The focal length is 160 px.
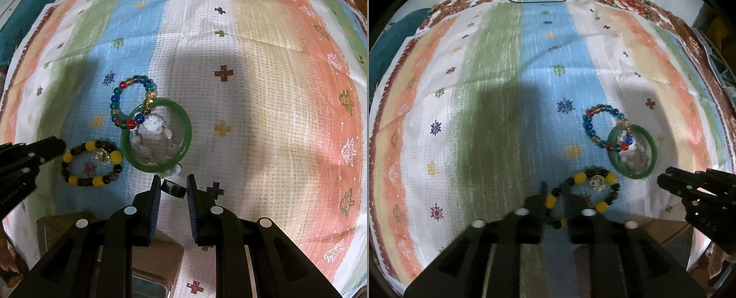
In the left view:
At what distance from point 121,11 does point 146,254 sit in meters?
0.356

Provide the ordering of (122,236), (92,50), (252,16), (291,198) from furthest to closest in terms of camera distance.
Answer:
1. (92,50)
2. (252,16)
3. (291,198)
4. (122,236)

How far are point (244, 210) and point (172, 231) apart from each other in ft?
0.238

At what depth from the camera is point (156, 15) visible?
0.173 m

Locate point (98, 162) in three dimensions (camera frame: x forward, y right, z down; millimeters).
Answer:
(164, -96, 16)

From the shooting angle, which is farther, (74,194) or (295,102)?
(74,194)

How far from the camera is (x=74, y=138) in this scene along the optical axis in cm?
17.2

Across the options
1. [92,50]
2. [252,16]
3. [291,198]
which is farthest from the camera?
[92,50]

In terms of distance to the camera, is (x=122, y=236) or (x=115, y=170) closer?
(x=122, y=236)

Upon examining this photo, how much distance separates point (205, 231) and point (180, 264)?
8.5cm

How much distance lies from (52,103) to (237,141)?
0.904 ft

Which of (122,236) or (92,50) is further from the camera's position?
(92,50)

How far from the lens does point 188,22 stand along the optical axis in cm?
16.3

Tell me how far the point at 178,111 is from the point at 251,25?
0.162 meters

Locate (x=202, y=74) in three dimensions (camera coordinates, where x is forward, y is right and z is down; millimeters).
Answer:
(153, 21, -78)

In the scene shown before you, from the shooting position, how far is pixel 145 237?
0.216 ft

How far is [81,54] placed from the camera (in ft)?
0.629

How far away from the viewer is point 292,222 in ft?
0.401

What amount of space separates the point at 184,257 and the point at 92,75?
256 millimetres

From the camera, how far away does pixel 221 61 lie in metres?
0.151

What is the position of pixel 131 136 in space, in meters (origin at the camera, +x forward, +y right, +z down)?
(0.159, -0.053, -0.013)

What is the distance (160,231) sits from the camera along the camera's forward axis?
148 mm

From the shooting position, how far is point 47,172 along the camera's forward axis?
168mm
